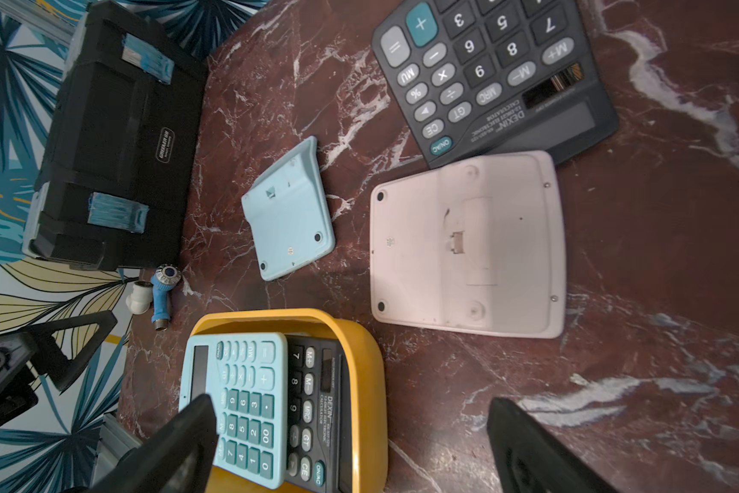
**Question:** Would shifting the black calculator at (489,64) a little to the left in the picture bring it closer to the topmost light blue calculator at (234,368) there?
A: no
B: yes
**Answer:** B

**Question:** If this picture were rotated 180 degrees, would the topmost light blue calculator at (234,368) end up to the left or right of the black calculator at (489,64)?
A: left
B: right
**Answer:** B

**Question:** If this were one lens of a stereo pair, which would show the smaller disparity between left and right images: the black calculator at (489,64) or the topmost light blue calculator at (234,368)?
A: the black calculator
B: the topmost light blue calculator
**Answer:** B

